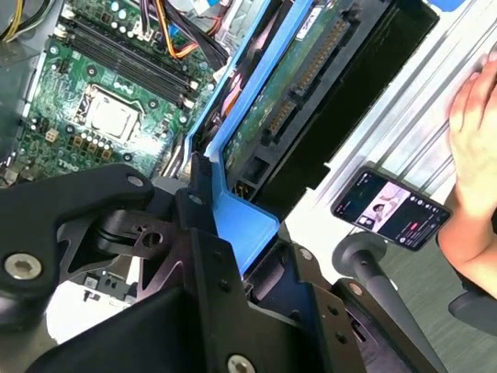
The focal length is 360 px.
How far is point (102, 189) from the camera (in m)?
0.096
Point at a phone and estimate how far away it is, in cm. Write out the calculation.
Location: (378, 204)
Edge pixels: (379, 235), (404, 186)
Size in pixels = sqrt((404 - 379)^2 + (235 - 186)^2) = 55 px
True size: about 7.8 cm
Distance from the camera = focal length * true size / size in pixels = 360 * 7.8 / 55 = 51.1 cm
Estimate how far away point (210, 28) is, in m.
0.337
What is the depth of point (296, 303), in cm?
10.2
